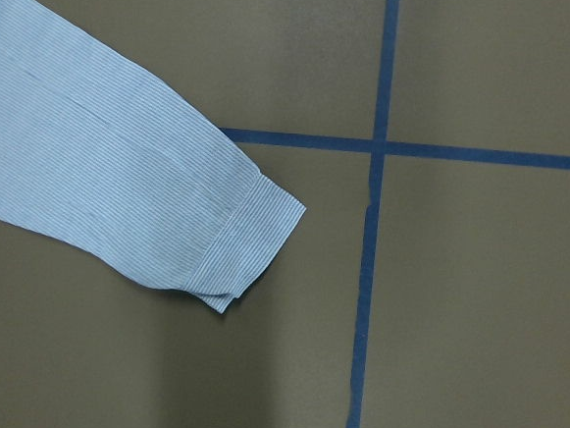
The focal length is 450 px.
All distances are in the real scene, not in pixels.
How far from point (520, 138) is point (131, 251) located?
0.987 feet

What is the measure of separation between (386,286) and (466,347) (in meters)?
0.073

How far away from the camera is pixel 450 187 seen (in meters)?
0.340

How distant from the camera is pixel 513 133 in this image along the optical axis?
13.39 inches

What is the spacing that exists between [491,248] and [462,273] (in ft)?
0.090

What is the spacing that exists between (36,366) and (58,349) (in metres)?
0.021

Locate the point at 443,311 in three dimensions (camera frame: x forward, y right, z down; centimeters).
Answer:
(33.7, 11.7, 7.2)

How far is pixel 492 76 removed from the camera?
0.342 m

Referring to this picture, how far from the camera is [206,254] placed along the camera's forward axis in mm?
337

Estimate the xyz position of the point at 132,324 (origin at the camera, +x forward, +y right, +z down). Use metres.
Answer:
(0.347, -0.118, 0.085)

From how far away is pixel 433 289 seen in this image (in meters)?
0.338

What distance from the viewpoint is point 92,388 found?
34.4 cm

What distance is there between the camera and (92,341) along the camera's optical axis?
13.65 inches

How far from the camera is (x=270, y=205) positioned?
0.342 metres

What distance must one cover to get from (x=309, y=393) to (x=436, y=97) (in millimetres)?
240

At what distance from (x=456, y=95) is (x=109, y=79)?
0.266m

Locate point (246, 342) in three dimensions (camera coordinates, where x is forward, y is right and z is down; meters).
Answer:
(0.343, -0.029, 0.097)

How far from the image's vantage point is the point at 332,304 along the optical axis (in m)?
0.341
